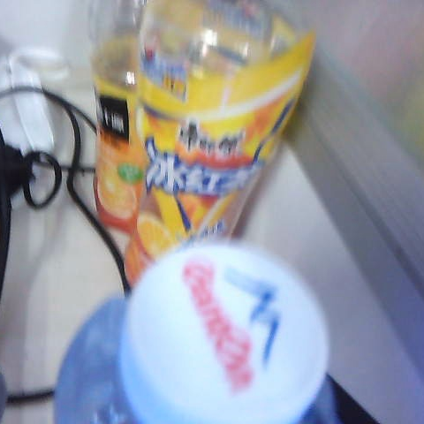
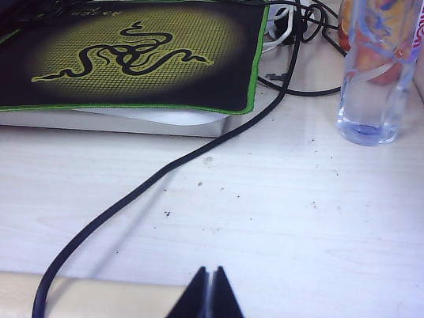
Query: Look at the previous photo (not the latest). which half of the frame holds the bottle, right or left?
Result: Left
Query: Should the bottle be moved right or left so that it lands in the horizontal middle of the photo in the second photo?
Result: Left
